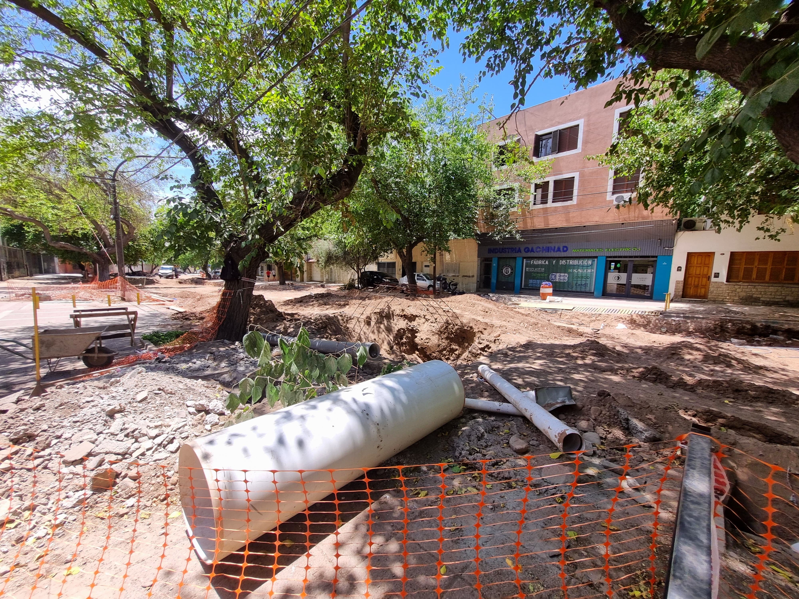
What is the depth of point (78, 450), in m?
2.98
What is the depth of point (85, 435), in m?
3.17
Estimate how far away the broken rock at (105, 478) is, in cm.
277.3
